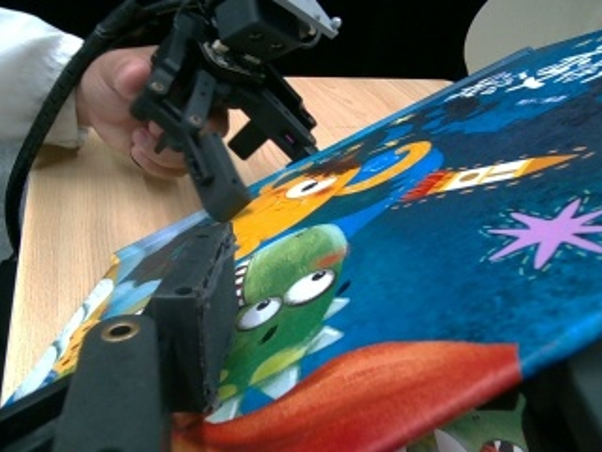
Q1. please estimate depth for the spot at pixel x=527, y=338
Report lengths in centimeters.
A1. 6.1 cm.

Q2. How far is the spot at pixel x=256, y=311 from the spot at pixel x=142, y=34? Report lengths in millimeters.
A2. 221 mm.

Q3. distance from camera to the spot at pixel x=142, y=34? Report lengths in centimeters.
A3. 25.1 cm.

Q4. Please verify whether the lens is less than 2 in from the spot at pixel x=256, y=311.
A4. No.

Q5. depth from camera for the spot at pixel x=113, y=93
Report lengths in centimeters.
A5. 26.9 cm.

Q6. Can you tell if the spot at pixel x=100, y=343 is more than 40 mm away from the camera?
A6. Yes.

